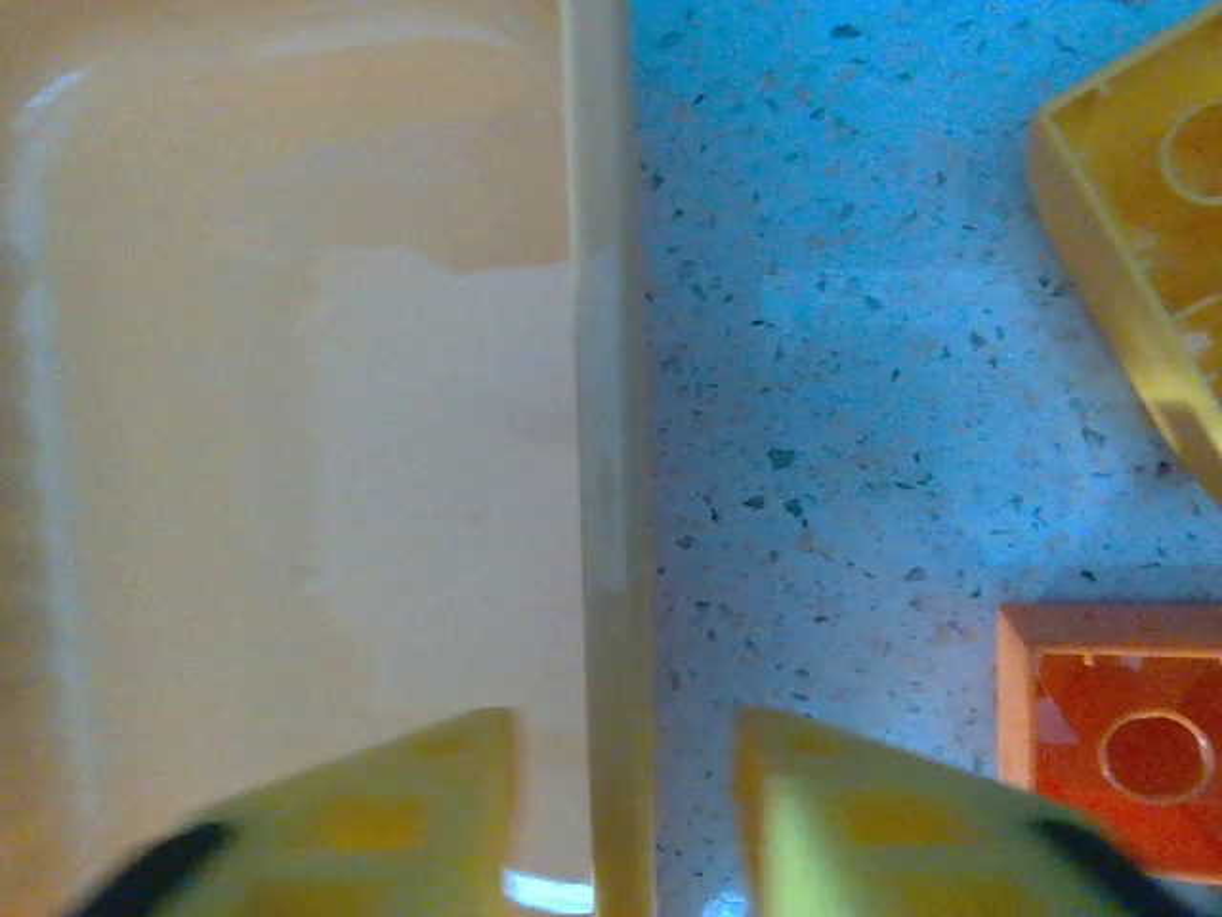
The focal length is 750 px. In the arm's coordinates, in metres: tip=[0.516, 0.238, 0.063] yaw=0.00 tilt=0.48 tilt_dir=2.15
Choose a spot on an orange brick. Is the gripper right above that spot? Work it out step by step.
Orange brick: pixel (1127, 726)
Where the gripper would land: (691, 641)
Offset right in the image ≈ 0.063 m
Offset up in the image ≈ -0.001 m
Image right, in the arm's axes = (cos(yaw), sin(yaw)) = (cos(0.00), sin(0.00)) = (1.000, 0.000)
Image up, in the arm's axes = (-sin(yaw), cos(yaw)) = (0.000, 1.000)
Move = offset right * image right + offset up * image up = 0.063 * (1.000, 0.000) + (-0.001) * (0.000, 1.000) = (0.063, -0.001) m
Target = tip + move = (0.516, 0.238) + (0.063, -0.001) = (0.579, 0.237) m
Length of the move = sqrt(0.063^2 + (-0.001)^2) = 0.063 m
Lined up (within 0.02 m)? 0.063 >= 0.02, so no
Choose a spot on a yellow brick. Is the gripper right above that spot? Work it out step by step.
Yellow brick: pixel (1146, 251)
Where the gripper would land: (691, 641)
Offset right in the image ≈ 0.063 m
Offset up in the image ≈ 0.061 m
Image right, in the arm's axes = (cos(yaw), sin(yaw)) = (cos(0.00), sin(0.00)) = (1.000, 0.000)
Image up, in the arm's axes = (-sin(yaw), cos(yaw)) = (0.000, 1.000)
Move = offset right * image right + offset up * image up = 0.063 * (1.000, 0.000) + 0.061 * (0.000, 1.000) = (0.063, 0.061) m
Target = tip + move = (0.516, 0.238) + (0.063, 0.061) = (0.579, 0.299) m
Length of the move = sqrt(0.063^2 + 0.061^2) = 0.088 m
Lined up (within 0.02 m)? 0.088 >= 0.02, so no
